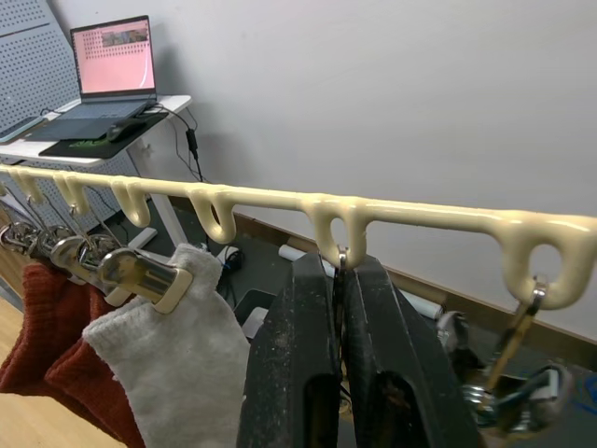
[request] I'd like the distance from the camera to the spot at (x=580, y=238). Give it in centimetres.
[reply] Around 6.6 cm.
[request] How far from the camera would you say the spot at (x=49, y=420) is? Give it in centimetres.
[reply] Approximately 34.3 cm.
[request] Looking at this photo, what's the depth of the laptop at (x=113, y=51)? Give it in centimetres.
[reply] Roughly 111.0 cm.
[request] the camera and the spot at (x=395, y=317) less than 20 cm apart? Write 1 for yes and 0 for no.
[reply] 1
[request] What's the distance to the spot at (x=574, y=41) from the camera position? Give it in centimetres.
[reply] Estimated at 59.1 cm.
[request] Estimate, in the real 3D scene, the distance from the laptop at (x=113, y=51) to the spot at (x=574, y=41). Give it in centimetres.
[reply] It comes to 116.2 cm.
